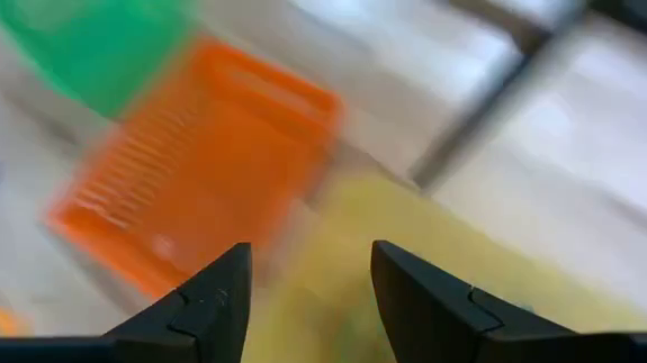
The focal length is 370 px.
[request] I'm about to grab the orange tray. How wide is it? No need to be exact. Spell it out.
[reply] Fifteen centimetres
[request] Could you estimate how far the orange tray is from the camera? No need to be exact. Spell it out.
[reply] Twenty-six centimetres
